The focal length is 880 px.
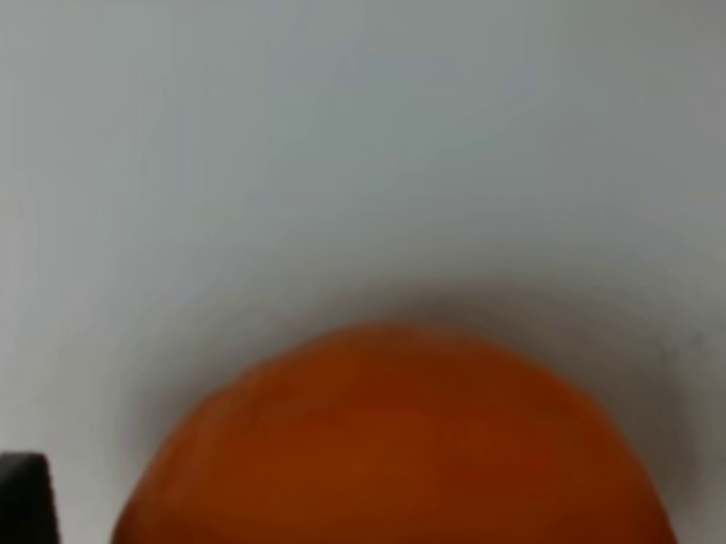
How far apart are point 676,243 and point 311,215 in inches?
2.35

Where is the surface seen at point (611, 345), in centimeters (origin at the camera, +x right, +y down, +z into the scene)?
(4.1, 1.2, 14.5)

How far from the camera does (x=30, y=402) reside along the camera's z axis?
0.492 feet

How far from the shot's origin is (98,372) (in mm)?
149

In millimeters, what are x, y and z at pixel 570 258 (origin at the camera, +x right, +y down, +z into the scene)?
(34, -2, 145)

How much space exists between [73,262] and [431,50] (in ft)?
0.228

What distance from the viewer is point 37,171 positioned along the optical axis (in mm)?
150

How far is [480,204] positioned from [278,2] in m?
0.047

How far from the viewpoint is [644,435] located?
146 mm

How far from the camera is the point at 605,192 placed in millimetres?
144

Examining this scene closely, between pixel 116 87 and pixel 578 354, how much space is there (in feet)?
0.292

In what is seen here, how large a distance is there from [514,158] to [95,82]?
71 millimetres

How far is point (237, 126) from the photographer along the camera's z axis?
148 millimetres

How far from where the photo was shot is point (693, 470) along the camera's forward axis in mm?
146

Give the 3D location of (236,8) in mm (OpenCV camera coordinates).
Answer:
(-21, -44, 147)

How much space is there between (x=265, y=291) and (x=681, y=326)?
0.068m

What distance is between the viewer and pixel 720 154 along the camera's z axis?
14.3cm

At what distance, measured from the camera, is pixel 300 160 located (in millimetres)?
147
